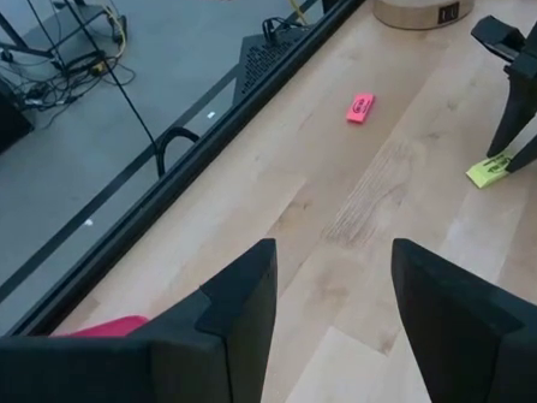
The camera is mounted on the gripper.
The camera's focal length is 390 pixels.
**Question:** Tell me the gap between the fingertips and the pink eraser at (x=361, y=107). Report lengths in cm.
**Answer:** 34.6 centimetres

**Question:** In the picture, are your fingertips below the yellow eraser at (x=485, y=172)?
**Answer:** yes

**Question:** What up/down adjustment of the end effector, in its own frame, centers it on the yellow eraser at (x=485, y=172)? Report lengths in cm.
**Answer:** down by 4.9 centimetres

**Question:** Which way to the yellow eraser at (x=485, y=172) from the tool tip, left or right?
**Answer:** right

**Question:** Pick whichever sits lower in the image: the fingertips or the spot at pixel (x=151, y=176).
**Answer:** the fingertips

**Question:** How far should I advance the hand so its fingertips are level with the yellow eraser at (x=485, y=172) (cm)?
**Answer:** 23.7 centimetres

